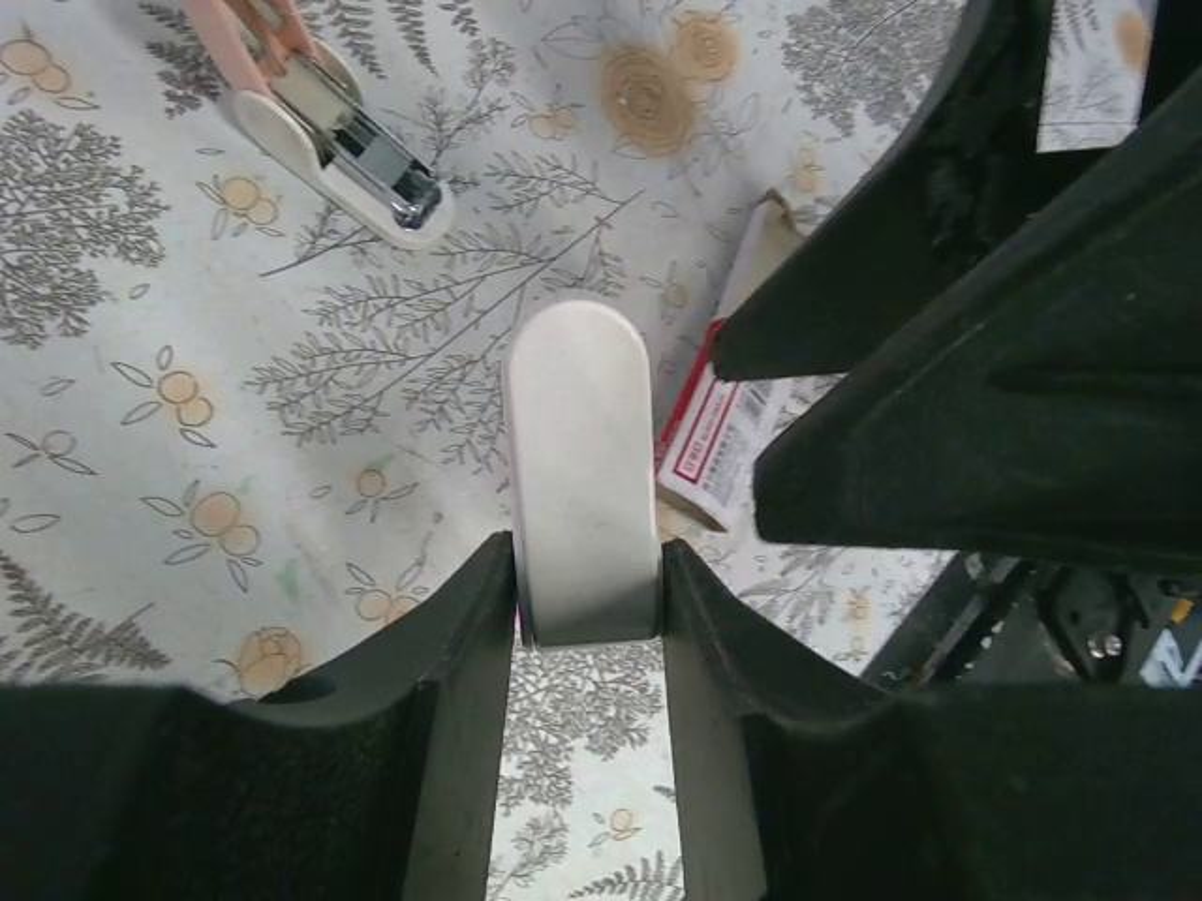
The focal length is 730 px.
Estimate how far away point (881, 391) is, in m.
0.09
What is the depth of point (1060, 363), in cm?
8.7
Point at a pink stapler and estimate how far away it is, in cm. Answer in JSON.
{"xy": [297, 98], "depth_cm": 20.5}
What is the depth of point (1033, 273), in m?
0.08
